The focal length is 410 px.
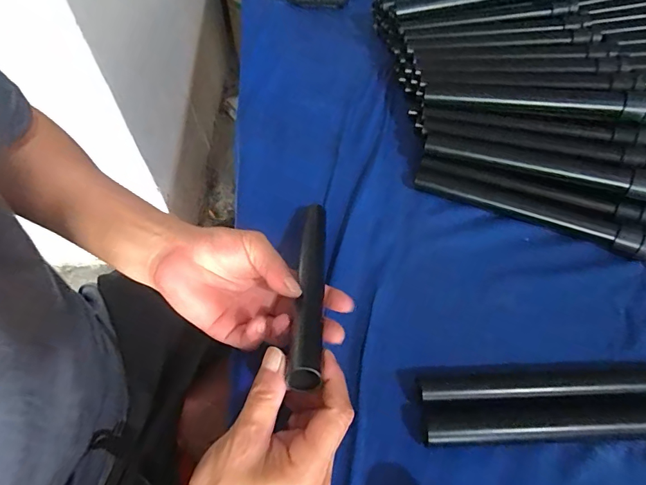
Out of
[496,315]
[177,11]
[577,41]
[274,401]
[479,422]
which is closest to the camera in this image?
[274,401]

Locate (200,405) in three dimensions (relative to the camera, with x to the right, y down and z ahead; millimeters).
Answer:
(-142, 190, 484)

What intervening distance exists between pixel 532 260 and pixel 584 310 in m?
0.066

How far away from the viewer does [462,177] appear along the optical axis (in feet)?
1.557

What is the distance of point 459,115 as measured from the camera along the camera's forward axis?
0.498m

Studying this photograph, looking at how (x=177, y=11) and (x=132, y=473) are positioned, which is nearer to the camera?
(x=132, y=473)

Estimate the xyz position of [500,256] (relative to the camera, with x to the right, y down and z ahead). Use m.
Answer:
(0.186, 0.015, 0.430)

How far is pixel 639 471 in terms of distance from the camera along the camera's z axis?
11.93 inches

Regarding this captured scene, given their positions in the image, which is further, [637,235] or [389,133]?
[389,133]

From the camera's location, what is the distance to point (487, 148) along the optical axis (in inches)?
18.39

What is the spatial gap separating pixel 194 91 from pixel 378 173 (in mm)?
1121

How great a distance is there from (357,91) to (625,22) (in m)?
0.365

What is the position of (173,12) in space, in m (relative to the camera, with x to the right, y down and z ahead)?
(-0.409, -0.631, 1.141)

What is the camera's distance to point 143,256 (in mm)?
336

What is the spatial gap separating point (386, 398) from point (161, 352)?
0.275 meters

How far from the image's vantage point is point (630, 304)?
1.272ft

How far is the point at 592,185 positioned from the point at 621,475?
0.283 m

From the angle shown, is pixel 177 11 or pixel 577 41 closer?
pixel 577 41

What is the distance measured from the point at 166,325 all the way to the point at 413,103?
433 mm

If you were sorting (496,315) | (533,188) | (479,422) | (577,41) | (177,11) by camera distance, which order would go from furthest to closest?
1. (177,11)
2. (577,41)
3. (533,188)
4. (496,315)
5. (479,422)

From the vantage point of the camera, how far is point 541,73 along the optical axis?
495 millimetres

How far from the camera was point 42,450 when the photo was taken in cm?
27.1

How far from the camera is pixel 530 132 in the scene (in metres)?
0.475
